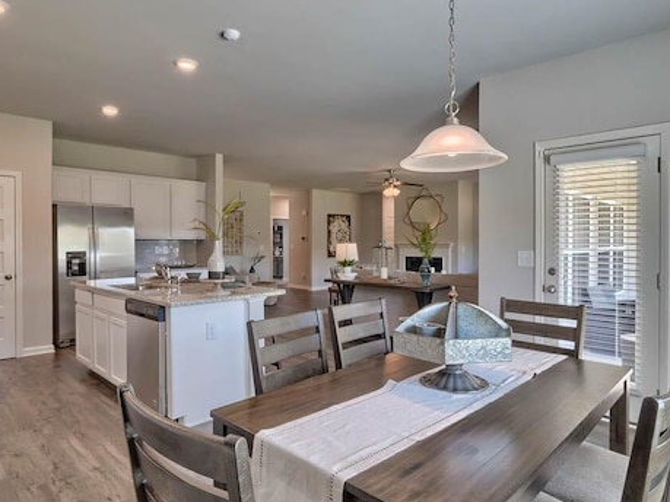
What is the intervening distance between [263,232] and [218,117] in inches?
200

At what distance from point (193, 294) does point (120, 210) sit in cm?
314

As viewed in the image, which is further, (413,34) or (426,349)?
(413,34)

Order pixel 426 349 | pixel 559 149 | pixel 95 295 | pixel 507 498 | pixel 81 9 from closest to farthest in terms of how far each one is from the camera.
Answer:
1. pixel 507 498
2. pixel 426 349
3. pixel 81 9
4. pixel 559 149
5. pixel 95 295

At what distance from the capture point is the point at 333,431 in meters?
1.20

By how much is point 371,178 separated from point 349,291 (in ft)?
16.1

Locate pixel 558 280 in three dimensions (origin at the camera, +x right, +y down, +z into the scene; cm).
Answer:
(166, 22, 322)

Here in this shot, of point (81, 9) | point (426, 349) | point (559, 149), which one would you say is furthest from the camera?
point (559, 149)

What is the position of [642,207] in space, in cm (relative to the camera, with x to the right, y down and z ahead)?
(204, -29, 286)

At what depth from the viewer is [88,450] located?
106 inches

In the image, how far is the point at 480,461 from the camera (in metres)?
1.04

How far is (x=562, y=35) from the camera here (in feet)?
9.38

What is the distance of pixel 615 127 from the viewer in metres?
2.96

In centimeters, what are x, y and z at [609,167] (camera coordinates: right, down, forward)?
(191, -58, 301)

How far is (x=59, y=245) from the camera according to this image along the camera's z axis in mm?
5207

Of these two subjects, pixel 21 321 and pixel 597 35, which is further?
pixel 21 321

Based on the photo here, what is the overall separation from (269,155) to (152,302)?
4.29 meters

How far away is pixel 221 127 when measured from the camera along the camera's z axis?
525 cm

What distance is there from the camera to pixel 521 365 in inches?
72.0

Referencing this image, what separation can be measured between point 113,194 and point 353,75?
3.99 m

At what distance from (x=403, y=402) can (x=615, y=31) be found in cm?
283

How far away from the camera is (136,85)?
388 cm
